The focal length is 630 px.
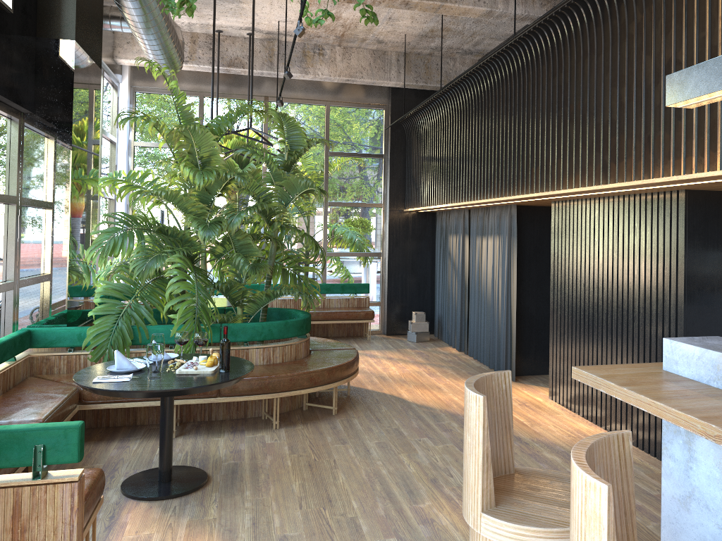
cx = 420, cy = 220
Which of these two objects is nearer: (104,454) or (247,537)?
(247,537)

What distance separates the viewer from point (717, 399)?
8.06 feet

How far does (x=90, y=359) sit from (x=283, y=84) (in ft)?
11.1

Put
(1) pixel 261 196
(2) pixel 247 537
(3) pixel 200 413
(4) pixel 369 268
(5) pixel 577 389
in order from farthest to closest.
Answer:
(4) pixel 369 268, (1) pixel 261 196, (5) pixel 577 389, (3) pixel 200 413, (2) pixel 247 537

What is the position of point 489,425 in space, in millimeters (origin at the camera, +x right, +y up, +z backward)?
(276, -819, -2495)

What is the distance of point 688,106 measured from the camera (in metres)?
3.01

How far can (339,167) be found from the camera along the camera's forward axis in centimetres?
1021

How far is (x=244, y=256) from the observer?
20.2 feet

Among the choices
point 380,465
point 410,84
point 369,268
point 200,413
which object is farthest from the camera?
point 369,268

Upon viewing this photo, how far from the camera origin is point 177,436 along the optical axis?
506cm

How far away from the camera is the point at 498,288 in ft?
24.9

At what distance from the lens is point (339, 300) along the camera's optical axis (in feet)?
32.8

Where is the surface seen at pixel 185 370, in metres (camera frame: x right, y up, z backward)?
(-1.51, -0.97, -4.04)

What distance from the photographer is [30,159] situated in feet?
17.2

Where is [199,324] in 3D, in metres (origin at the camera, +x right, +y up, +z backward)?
(-1.86, -0.87, -5.26)

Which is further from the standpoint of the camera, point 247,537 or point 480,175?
point 480,175

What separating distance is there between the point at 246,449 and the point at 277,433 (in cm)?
41

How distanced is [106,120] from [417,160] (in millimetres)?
4426

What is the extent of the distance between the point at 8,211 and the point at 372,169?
588cm

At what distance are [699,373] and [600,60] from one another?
2.75m

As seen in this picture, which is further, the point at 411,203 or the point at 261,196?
the point at 411,203

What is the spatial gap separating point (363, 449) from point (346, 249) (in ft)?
18.3

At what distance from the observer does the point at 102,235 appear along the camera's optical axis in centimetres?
544
